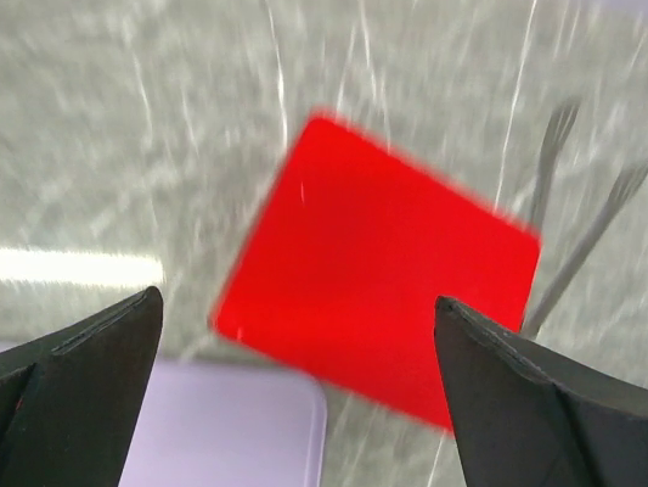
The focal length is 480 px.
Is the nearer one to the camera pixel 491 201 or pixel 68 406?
pixel 68 406

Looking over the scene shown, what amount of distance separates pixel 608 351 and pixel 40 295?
0.576 metres

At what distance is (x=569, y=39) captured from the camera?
58.6 cm

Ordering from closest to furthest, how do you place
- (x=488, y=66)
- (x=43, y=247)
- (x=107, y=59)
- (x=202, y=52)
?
(x=43, y=247), (x=107, y=59), (x=202, y=52), (x=488, y=66)

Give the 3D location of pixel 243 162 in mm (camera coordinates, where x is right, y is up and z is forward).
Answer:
(-74, 74, 436)

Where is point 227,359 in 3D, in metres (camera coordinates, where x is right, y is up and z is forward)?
(-0.082, -0.100, 0.406)

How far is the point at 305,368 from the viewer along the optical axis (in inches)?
13.82

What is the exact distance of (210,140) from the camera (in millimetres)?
429

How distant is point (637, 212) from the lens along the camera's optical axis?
0.581m

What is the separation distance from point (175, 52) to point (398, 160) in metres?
0.225

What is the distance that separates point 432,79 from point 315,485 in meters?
0.418

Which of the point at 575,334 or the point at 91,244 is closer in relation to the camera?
the point at 91,244

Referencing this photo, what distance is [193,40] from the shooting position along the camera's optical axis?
0.438 m

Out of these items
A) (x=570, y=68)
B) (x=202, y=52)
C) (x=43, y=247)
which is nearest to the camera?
(x=43, y=247)

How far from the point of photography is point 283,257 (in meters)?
0.359

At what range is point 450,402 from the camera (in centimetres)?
13.3

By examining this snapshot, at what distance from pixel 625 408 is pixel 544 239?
509 millimetres

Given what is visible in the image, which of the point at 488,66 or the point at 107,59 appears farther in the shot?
the point at 488,66

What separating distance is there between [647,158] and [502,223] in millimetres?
313

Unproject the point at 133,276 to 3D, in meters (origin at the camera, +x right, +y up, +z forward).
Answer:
(-0.159, -0.028, 0.393)

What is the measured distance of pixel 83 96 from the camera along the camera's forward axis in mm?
400

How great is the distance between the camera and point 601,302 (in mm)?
543

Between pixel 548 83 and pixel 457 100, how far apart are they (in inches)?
5.23
